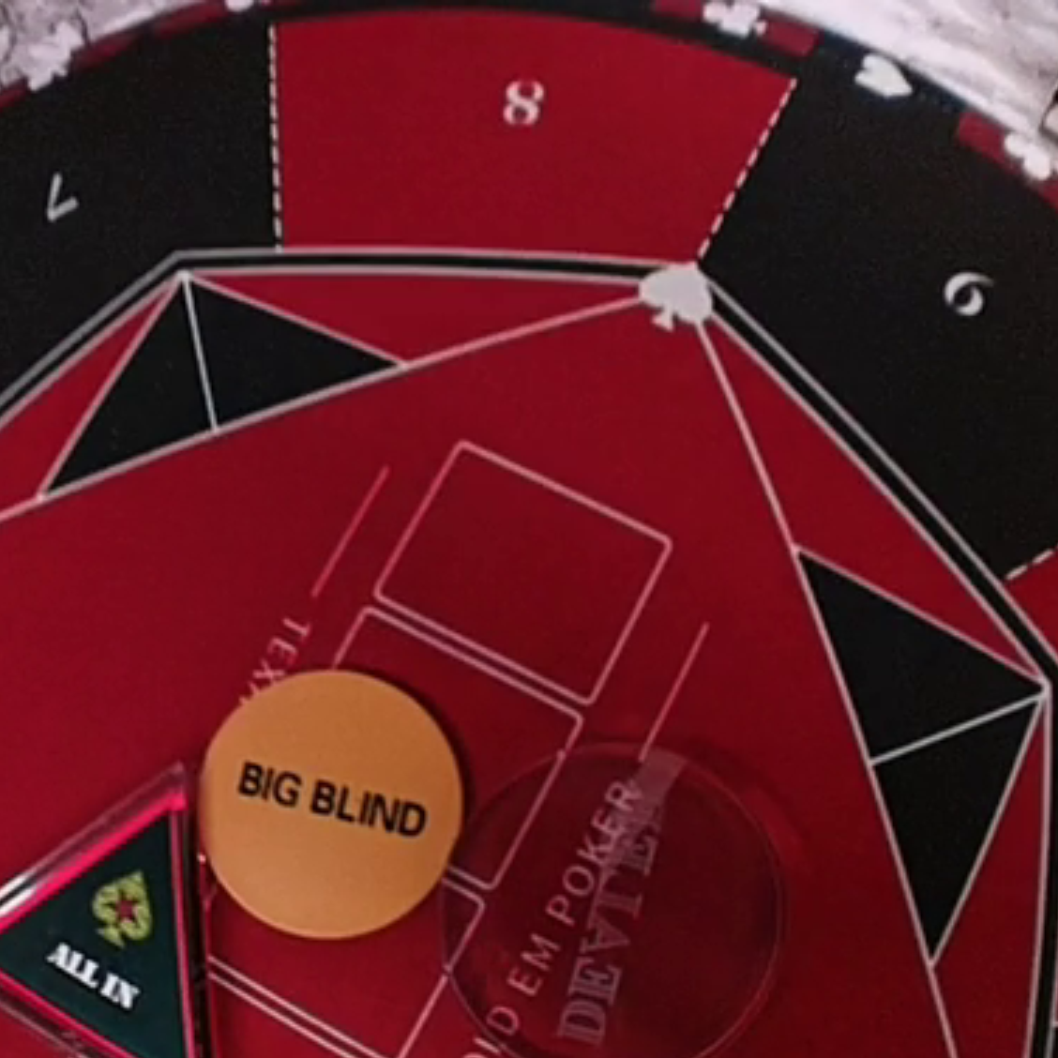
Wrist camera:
From the viewpoint of this photo, the orange disc is 172 mm away.
The physical width of the orange disc comes out to 49 mm.
